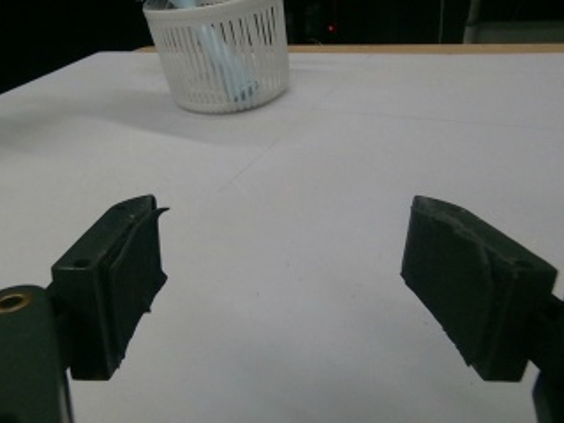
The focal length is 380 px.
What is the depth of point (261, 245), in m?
0.209
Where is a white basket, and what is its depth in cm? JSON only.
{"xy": [219, 39], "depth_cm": 31.6}
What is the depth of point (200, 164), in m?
0.292
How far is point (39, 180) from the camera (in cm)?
31.8
